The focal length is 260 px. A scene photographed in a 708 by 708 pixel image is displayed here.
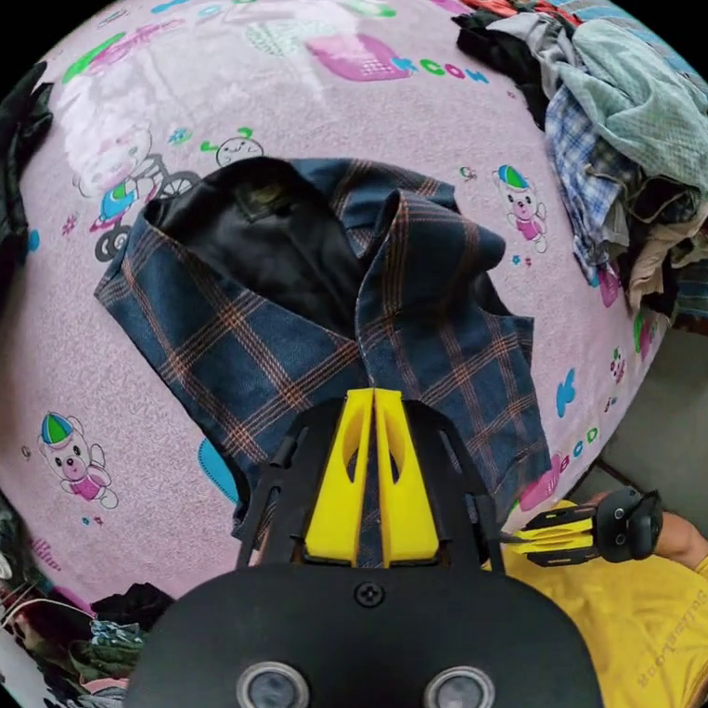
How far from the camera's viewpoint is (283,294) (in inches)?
9.26

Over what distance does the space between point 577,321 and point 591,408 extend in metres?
0.228

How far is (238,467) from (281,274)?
19.4 cm

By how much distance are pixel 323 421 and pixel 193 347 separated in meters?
0.177

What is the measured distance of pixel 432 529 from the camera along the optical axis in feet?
0.192

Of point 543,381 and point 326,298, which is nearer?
point 326,298

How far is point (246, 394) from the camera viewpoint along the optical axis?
230 mm

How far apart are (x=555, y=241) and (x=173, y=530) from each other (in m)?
0.685

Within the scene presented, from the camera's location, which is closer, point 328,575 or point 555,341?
point 328,575

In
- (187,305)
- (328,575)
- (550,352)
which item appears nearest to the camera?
(328,575)

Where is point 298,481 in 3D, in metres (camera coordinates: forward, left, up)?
(0.073, 0.018, -0.039)

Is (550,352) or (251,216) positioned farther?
(550,352)

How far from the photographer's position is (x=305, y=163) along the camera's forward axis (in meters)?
0.213

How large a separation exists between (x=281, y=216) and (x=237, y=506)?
29.7 centimetres

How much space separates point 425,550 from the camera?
5.3 cm

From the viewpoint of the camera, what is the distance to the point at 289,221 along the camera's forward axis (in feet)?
0.746

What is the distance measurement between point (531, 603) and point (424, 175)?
0.321 meters

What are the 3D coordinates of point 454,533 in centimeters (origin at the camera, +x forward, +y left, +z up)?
(5.6, -2.7, -4.8)

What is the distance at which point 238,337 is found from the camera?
0.224m

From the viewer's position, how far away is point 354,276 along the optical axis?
0.247m

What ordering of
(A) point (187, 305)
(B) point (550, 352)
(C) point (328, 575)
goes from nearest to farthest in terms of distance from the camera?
(C) point (328, 575) → (A) point (187, 305) → (B) point (550, 352)

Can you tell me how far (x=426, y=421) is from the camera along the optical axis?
9.7cm

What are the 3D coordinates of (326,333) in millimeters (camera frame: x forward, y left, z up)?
(245, 26, 20)
